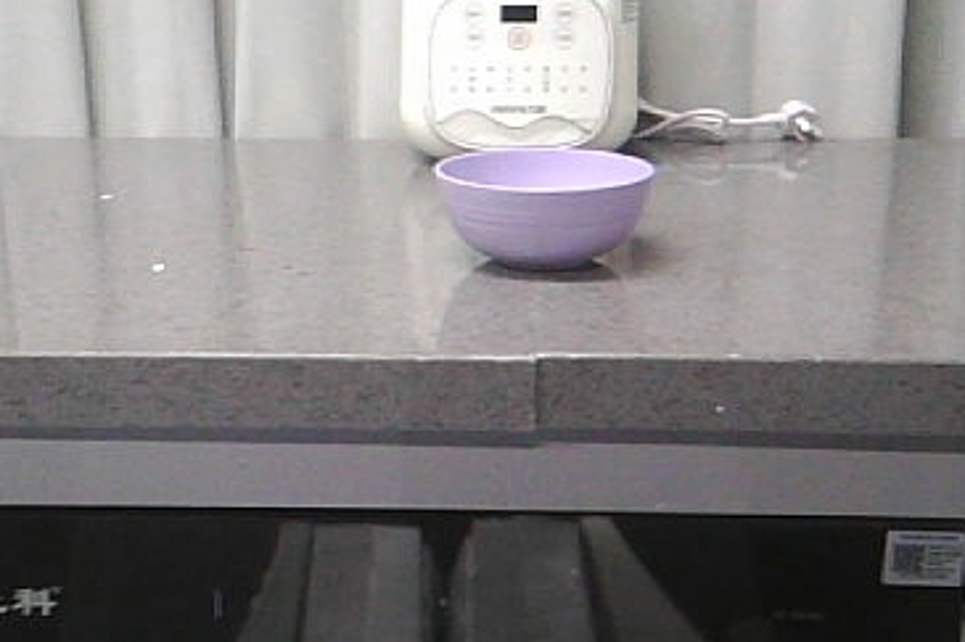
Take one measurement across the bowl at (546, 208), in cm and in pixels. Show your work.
Real size ≈ 11.5 cm
Edge pixels: (448, 208), (643, 208)
Size in the image = 643 − 448 = 195 px
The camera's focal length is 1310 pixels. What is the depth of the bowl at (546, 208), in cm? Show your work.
Distance from the camera = focal length × real size / size in the image = 1310 × 11.5 / 195 = 77.3 cm
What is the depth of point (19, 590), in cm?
71.2
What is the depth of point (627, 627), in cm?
9.7
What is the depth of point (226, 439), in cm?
67.5
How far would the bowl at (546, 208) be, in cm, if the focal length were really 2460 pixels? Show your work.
Distance from the camera = focal length × real size / size in the image = 2460 × 11.5 / 195 = 145.1 cm
